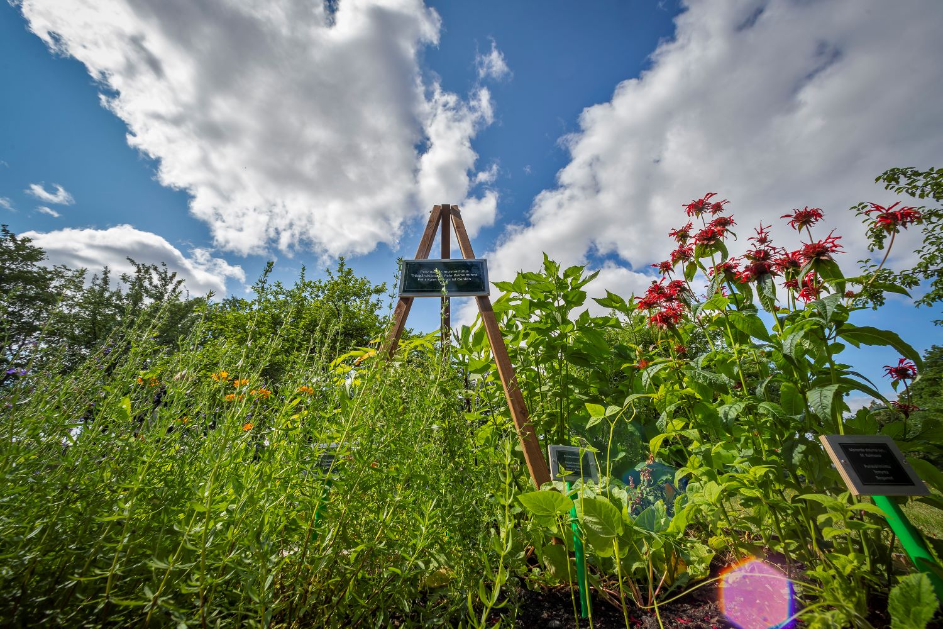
By my estimate, the red bee balm flower seen at (894, 216) is 55.4 centimetres from the camera.
Between the black plant label sign seen at (873, 465) and the green leaf seen at (879, 339), the nearer to the camera turns out to be the black plant label sign.
Point (869, 451) is at a depth of 44.0 centimetres.
